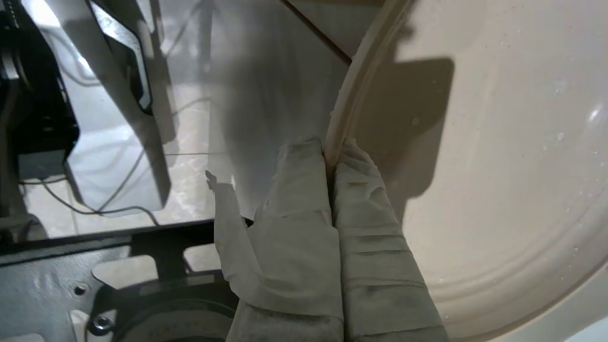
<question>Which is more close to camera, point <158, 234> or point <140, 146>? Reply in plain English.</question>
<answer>point <158, 234></answer>
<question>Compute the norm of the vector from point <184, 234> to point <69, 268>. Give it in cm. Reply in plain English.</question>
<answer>I get 6.6 centimeters.</answer>
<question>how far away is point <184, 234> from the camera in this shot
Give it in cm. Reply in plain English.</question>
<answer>Depth: 24.3 centimeters.</answer>
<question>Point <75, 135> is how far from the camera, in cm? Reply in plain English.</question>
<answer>Its depth is about 73.0 centimeters.</answer>
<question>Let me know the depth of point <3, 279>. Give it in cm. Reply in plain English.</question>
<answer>About 21.5 centimeters from the camera.</answer>
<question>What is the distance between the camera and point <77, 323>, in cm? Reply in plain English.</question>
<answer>It's roughly 22.9 centimeters from the lens.</answer>
